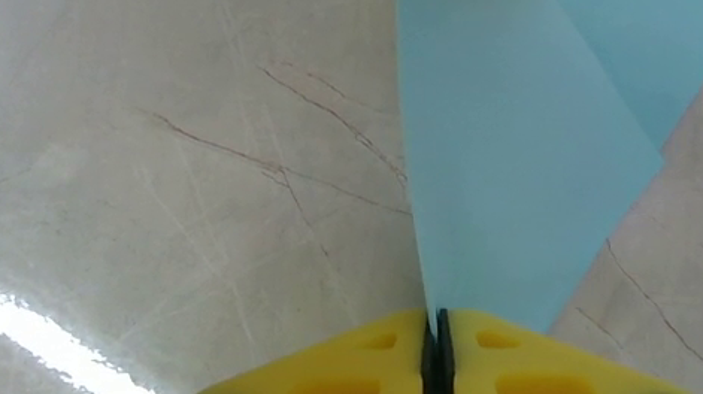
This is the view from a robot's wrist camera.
In the pointing direction, the distance still to close between the jaws and the paper at x=530, y=160 is 1.4 inches.
Aligning the claw with the paper at x=530, y=160 in the gripper's frame takes 0.7 inches to the right and 0.5 inches up.
